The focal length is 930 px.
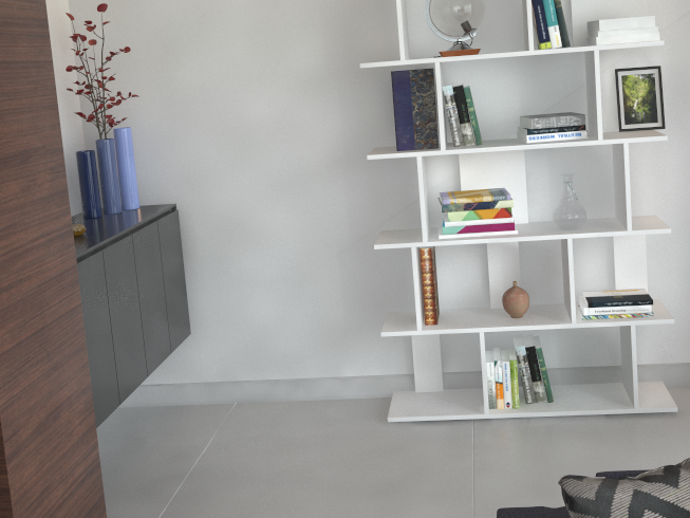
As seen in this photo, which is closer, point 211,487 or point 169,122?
point 211,487

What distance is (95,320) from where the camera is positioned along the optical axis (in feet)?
10.5

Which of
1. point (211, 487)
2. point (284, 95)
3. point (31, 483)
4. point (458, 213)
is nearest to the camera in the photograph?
point (31, 483)

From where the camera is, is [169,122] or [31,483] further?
[169,122]

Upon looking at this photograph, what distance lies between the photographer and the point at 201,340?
4.23 metres

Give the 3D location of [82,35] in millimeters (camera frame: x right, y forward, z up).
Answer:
(-1055, 3737, 900)

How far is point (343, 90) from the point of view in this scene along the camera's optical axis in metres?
3.90

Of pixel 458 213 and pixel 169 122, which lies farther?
pixel 169 122

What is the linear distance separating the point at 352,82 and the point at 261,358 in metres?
1.28

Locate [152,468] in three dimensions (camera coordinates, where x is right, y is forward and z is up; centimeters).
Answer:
(-73, 366, -79)

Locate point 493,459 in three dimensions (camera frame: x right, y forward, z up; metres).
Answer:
(0.54, 3.46, -0.72)

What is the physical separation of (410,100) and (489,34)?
0.47 metres

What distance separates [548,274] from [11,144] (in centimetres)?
228

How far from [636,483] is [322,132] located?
2.49m

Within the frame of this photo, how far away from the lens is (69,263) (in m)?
2.92

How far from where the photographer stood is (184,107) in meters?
4.01

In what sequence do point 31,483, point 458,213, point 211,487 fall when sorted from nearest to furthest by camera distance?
point 31,483, point 211,487, point 458,213

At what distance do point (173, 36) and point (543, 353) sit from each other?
2086 mm

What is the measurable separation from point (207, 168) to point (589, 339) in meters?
1.80

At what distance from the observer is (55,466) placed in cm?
280

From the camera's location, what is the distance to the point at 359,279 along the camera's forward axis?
13.3ft

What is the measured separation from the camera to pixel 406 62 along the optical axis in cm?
353

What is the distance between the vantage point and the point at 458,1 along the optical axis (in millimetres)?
3457
